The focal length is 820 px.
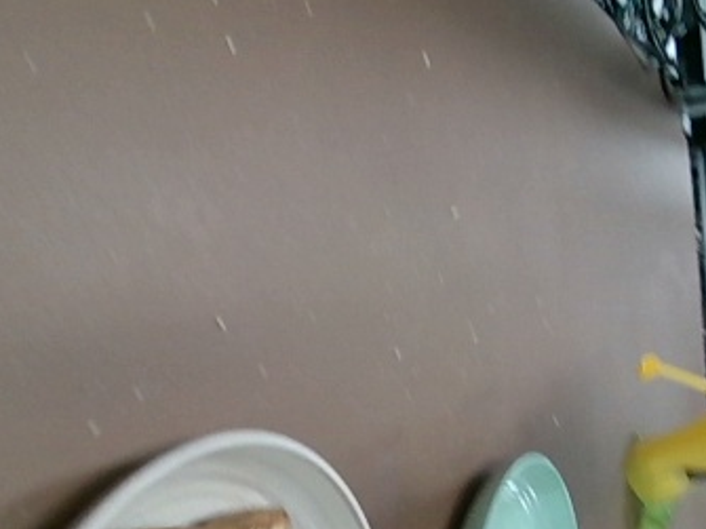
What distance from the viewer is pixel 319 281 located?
0.357m

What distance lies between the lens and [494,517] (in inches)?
18.82

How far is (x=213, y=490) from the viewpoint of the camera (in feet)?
0.898

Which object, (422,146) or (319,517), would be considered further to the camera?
(422,146)

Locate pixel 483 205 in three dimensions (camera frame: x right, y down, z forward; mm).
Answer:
(85, -38, 528)

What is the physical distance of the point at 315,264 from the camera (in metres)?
0.357

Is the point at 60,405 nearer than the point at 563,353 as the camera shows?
Yes

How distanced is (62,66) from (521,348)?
39.9cm

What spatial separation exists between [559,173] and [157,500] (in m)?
0.508

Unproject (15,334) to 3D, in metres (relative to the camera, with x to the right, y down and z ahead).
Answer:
(-0.093, 0.019, 0.228)

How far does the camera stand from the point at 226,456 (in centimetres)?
27.0

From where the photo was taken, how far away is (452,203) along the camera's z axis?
48.5 centimetres

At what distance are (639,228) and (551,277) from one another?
1.185ft

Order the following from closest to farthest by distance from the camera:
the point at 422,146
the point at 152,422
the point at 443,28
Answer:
1. the point at 152,422
2. the point at 422,146
3. the point at 443,28

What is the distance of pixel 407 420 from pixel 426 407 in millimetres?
23

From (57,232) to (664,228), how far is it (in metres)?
1.004

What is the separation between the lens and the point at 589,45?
808mm

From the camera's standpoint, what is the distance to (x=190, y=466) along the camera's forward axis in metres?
0.259

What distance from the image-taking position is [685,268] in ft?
4.023

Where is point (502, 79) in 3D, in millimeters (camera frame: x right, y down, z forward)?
(106, -130, 578)

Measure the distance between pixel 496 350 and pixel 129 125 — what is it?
32.5 cm

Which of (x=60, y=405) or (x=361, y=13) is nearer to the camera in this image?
(x=60, y=405)

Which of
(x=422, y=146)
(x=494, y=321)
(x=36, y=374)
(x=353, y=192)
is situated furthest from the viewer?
(x=494, y=321)
